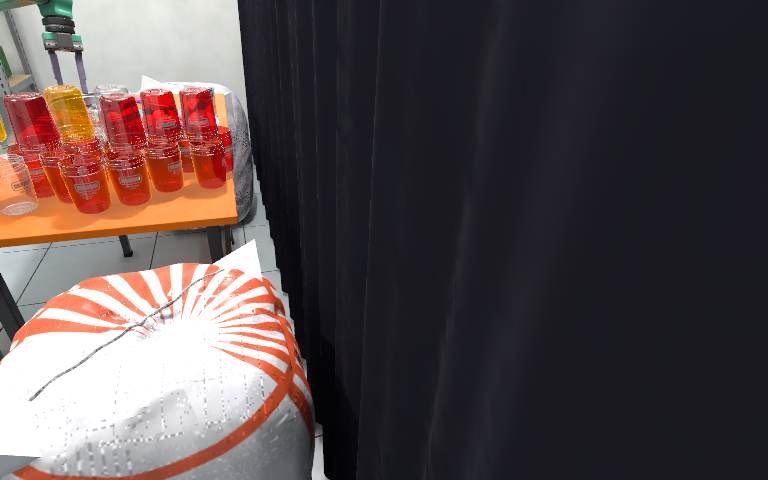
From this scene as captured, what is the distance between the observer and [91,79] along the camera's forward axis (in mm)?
2737

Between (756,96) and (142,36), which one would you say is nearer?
(756,96)

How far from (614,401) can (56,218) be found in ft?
3.47

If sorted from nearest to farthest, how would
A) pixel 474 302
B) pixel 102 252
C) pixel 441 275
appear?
pixel 474 302
pixel 441 275
pixel 102 252

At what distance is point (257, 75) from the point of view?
180.3cm

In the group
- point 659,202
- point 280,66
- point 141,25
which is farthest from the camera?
point 141,25

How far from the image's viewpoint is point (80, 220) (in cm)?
88.5

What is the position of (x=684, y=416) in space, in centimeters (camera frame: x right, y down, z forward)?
(11.3, 6.6, 16.0)

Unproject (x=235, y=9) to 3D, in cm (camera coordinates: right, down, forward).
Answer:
(-97.6, -151.6, 279.8)

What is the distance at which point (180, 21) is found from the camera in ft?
8.97

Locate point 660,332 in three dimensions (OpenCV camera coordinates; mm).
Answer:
(106, 35, 162)

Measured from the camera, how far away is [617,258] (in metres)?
0.17

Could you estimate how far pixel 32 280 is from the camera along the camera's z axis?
71.67 inches

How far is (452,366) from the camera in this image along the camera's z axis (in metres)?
0.33

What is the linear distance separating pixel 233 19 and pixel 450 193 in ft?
10.02

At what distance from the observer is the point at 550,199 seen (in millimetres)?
199

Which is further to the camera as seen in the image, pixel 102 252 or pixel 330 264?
pixel 102 252

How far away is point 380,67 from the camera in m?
0.39

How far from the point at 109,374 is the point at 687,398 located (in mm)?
670

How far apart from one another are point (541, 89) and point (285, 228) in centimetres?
134.6

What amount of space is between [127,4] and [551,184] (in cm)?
324.1

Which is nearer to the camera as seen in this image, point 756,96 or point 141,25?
point 756,96

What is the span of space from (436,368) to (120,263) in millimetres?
2002
